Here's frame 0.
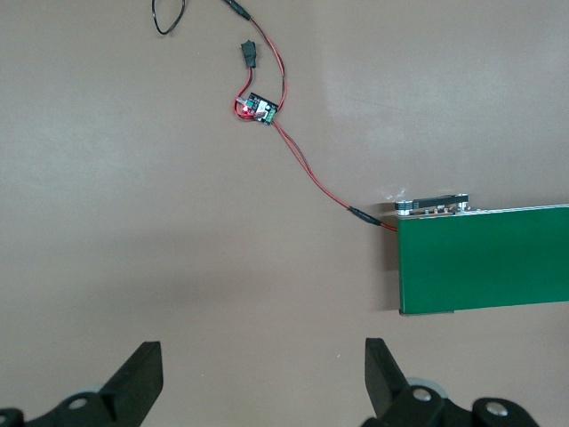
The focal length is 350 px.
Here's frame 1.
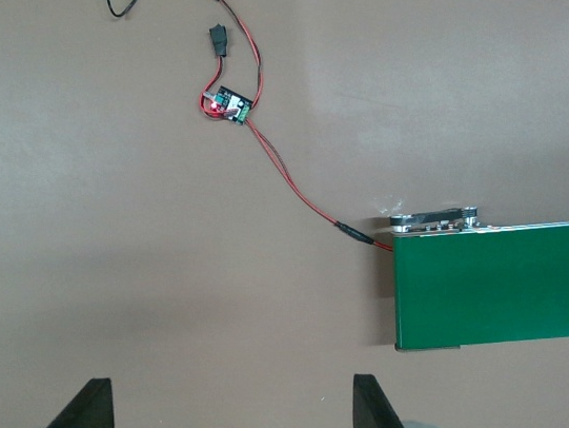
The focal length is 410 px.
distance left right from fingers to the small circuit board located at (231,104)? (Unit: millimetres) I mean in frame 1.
29 millimetres left.

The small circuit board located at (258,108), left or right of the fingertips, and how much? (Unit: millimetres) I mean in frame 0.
36 millimetres left.

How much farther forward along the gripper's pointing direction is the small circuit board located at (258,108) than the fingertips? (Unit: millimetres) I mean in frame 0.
About 401 millimetres.

